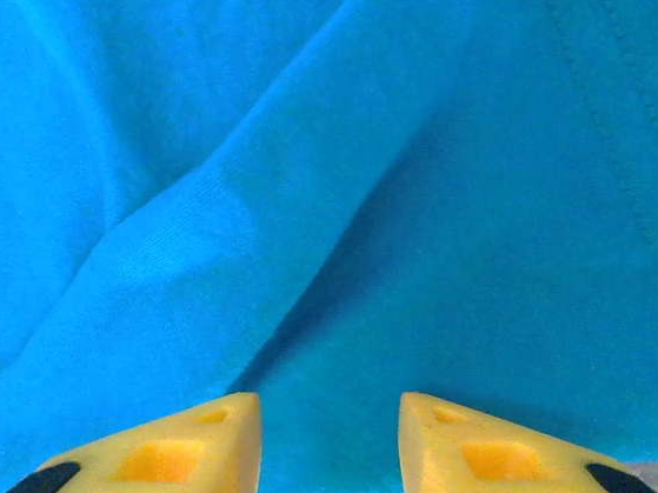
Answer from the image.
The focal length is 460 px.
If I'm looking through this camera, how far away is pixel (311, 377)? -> The depth is 0.103 metres.
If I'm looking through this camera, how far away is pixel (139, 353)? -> The depth is 0.114 metres.
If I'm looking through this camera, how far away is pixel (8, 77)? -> The depth is 0.109 metres.
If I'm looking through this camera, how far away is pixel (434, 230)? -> The depth is 0.089 metres.
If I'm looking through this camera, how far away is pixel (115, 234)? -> The depth is 0.108 metres.
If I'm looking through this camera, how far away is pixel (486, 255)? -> The depth is 0.088 metres.
